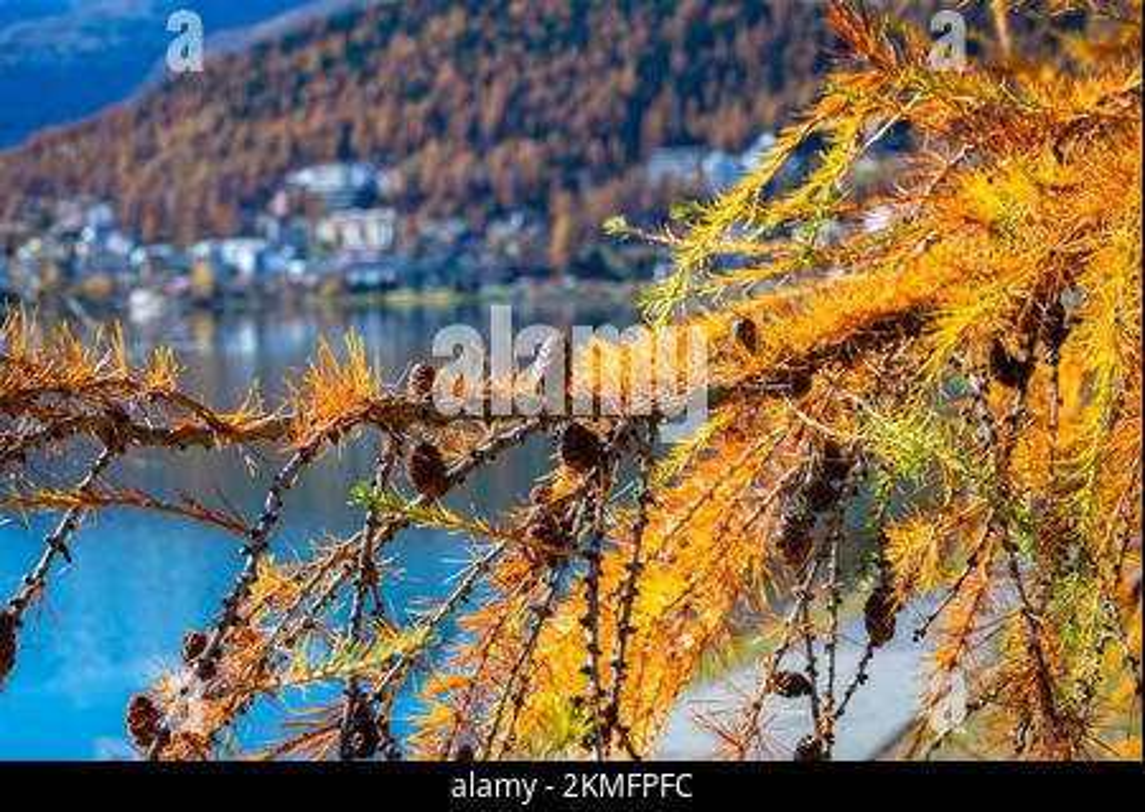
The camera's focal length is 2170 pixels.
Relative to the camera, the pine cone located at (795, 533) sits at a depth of 4.0 feet.
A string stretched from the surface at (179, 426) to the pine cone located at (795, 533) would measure 1.2 feet.
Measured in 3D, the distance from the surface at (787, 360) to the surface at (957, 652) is 0.7 feet.
